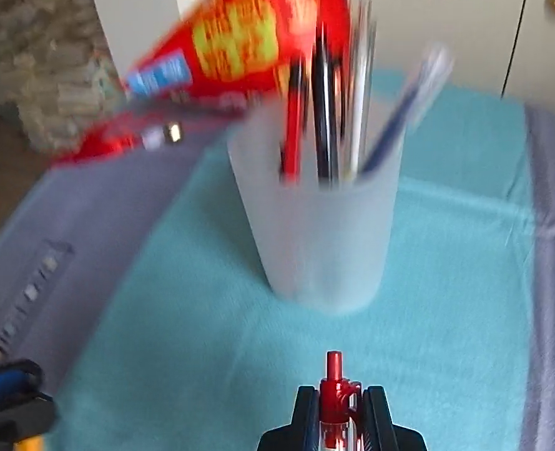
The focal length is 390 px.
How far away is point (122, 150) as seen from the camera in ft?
1.135

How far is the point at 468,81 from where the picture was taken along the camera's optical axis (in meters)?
0.531

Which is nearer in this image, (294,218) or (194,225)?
(294,218)

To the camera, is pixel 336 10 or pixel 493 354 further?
pixel 336 10

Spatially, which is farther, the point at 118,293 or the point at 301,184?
the point at 118,293

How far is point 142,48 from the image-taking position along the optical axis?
2.326 feet

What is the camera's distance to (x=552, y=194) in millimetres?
238

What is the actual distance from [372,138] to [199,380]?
14.9cm

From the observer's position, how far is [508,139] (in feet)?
0.943

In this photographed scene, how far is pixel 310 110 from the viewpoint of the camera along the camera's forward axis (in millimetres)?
179

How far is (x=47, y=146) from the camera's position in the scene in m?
1.421

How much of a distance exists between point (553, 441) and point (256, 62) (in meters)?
0.307

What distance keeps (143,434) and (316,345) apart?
10.5 centimetres

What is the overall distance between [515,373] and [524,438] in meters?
0.036

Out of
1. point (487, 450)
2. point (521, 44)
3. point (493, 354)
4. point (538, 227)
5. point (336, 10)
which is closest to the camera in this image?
point (487, 450)

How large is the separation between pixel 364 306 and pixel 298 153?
0.090m

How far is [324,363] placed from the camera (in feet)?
0.607

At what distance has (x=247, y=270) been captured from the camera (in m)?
0.232

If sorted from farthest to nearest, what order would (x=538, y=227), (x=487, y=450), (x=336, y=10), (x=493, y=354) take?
(x=336, y=10)
(x=538, y=227)
(x=493, y=354)
(x=487, y=450)

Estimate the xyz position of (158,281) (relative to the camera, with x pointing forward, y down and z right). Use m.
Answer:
(0.238, 0.033, -0.077)

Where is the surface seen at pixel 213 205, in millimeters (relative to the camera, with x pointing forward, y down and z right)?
(275, -15, -46)

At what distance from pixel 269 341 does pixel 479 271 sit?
0.131m

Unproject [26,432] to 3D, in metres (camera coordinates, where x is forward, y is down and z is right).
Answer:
(0.108, 0.070, -0.100)
